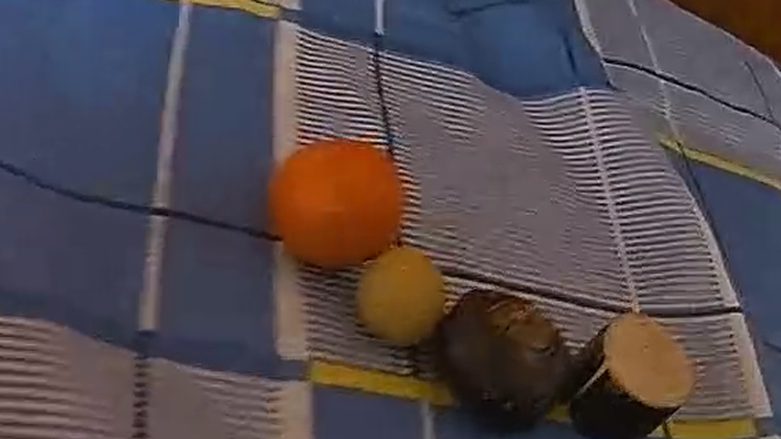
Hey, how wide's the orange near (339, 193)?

38 millimeters

